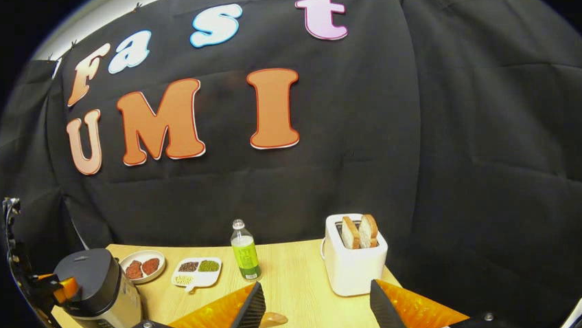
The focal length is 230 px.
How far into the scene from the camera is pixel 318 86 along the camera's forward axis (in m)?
0.71

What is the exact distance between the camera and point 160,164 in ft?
2.31

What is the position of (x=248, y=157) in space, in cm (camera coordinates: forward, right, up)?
(73.8, -14.6, 2.5)

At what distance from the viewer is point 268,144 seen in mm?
734

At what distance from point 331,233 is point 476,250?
51.3 cm

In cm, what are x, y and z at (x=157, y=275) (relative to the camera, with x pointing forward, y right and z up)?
(53.6, -45.8, -39.4)

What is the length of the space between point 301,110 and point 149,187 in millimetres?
653

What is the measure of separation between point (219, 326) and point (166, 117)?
773 mm

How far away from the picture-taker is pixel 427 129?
70.2 centimetres

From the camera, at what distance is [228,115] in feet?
2.29

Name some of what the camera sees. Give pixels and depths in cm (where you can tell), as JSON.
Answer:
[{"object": "rice cooker", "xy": [98, 290]}, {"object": "spoon", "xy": [271, 320], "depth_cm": 22.7}, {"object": "green bottle", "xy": [246, 254], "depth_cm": 52.0}, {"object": "white toaster", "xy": [354, 259], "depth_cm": 39.1}]

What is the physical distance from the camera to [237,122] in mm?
709

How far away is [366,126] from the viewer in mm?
737

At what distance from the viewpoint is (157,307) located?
0.39 meters

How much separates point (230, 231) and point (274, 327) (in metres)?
0.49

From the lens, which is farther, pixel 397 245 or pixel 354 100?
pixel 397 245
